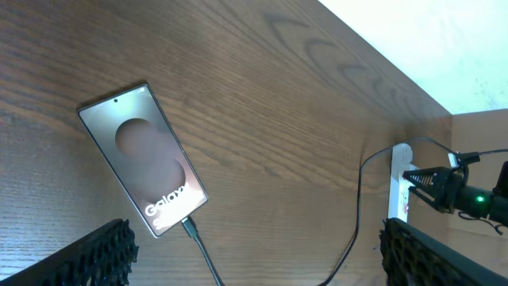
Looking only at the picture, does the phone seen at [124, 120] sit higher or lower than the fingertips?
higher

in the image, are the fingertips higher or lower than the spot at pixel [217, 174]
lower

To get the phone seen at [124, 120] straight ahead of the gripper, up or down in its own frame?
down

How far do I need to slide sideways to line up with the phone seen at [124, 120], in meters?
left: 0.143 m

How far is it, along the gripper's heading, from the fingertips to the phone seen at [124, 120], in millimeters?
190 mm

